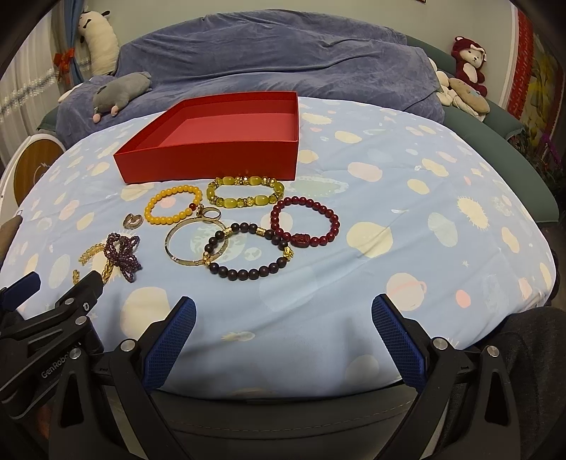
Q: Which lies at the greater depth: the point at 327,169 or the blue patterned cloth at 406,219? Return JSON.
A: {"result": "point at 327,169"}
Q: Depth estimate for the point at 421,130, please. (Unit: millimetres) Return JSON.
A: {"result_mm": 408}
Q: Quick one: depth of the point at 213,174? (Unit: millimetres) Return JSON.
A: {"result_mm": 240}
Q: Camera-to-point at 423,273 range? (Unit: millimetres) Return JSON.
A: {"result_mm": 165}
